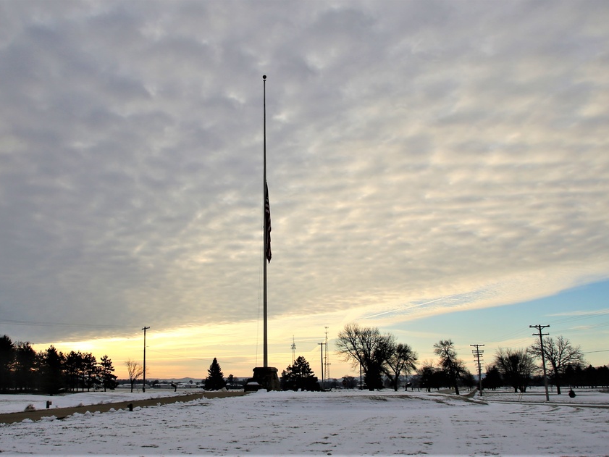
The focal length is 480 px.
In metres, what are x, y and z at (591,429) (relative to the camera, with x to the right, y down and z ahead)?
(8.52, 5.97, 14.69)

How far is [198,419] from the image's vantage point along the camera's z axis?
1818 centimetres

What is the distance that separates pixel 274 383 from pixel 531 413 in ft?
59.7

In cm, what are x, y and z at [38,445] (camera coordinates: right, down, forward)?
(-640, 521, 1135)

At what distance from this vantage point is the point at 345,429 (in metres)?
15.3

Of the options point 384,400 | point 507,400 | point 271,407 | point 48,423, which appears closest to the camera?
point 48,423

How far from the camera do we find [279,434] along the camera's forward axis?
13868 mm

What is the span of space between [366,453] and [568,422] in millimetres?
10214

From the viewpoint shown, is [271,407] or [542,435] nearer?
[542,435]

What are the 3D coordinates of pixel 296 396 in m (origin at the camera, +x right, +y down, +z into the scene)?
(-0.50, 10.12, 29.04)

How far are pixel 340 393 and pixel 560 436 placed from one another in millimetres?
24310

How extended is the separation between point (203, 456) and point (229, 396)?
22.2 metres

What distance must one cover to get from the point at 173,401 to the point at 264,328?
9260mm

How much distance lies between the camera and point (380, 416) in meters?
20.7

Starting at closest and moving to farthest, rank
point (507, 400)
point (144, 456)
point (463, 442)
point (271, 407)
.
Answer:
point (144, 456) < point (463, 442) < point (271, 407) < point (507, 400)

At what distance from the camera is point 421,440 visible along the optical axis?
12700mm

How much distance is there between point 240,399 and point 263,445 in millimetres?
16082

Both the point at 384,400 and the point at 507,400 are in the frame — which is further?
the point at 507,400

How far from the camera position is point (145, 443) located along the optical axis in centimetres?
1202

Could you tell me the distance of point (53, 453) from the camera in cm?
1022

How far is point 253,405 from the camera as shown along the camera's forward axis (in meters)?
25.3

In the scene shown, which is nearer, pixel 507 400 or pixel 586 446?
pixel 586 446

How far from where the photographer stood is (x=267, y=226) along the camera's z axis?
119 ft
